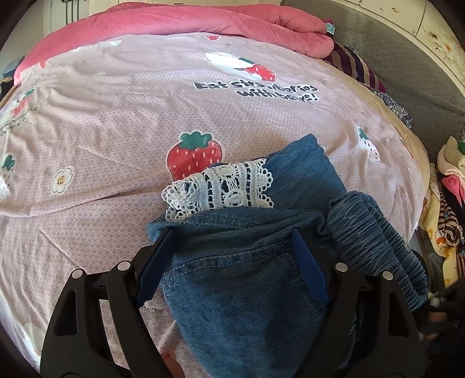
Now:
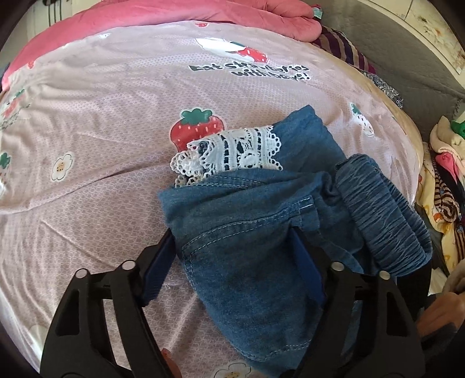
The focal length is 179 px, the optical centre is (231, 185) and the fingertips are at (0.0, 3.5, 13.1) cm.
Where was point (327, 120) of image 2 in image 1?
[331, 147]
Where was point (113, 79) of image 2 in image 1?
[117, 92]
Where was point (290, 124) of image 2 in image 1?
[287, 156]
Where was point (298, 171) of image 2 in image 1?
[289, 208]
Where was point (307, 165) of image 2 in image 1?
[302, 200]
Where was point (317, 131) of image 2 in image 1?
[317, 163]
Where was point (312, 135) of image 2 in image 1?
[311, 167]
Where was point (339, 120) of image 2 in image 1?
[344, 146]
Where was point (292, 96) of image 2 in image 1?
[297, 119]
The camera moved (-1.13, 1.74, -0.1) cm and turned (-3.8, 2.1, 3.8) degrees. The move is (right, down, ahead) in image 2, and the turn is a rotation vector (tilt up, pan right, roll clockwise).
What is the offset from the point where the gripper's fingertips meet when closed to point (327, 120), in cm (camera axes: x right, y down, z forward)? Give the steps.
Match in image 1: (331, 147)
Lens distortion: too large to triangulate
Depth: about 22.9 cm
Right of the camera: about 14.4 cm
Down from the camera: about -9.8 cm
Offset = (right, down, depth) - fingertips = (14.4, -9.8, 22.9) - (0.0, 3.5, 13.1) = (14.4, -13.3, 9.8) cm
Between the fingers? no
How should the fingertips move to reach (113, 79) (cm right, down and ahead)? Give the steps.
Match in image 1: (117, 92)
Lens distortion: too large to triangulate
Depth: about 18.9 cm
Right of the camera: about -17.8 cm
Down from the camera: about -16.0 cm
Offset = (right, down, depth) - fingertips = (-17.8, -16.0, 18.9) - (0.0, 3.5, 13.1) = (-17.8, -19.5, 5.8) cm
Between the fingers? no
